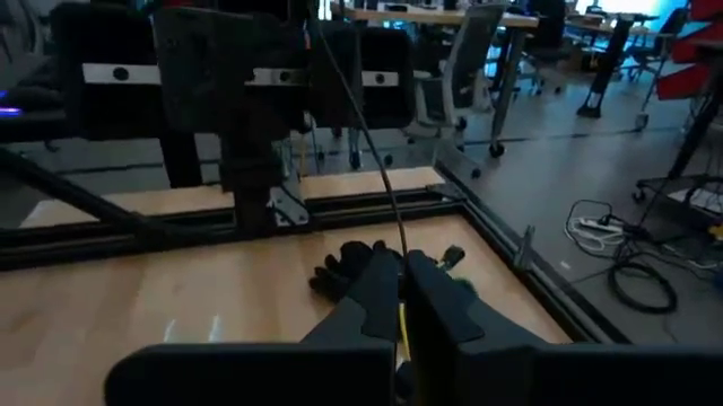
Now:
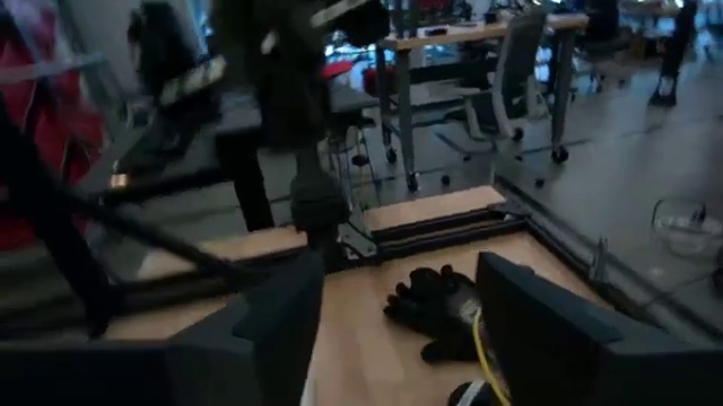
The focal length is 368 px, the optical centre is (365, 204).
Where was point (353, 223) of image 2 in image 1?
[286, 189]
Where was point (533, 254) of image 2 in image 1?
[464, 238]
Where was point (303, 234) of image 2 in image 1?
[230, 194]
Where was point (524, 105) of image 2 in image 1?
[471, 96]
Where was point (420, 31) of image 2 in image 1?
[380, 4]
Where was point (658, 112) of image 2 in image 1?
[585, 121]
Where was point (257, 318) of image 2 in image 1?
on the gripper
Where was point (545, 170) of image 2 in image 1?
[482, 162]
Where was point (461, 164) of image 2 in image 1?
[405, 146]
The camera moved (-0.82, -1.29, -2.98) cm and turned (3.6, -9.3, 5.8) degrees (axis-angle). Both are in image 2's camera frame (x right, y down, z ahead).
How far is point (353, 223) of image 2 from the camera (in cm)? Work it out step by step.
In image 1: (286, 189)
Lens distortion: small
With the camera's turn undone = (286, 189) rotated by (-3.6, 9.3, -5.8) degrees = (347, 217)
Disparity in x = 347 - 353 = -6 px, too small to triangulate
Estimated depth ≈ 65.3 cm
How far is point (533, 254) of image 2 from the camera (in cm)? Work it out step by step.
In image 1: (464, 238)
Lens distortion: small
With the camera's turn undone = (464, 238) rotated by (-3.6, 9.3, -5.8) degrees = (537, 250)
Disparity in x = 537 - 533 = 4 px, too small to triangulate
Estimated depth ≈ 61.1 cm
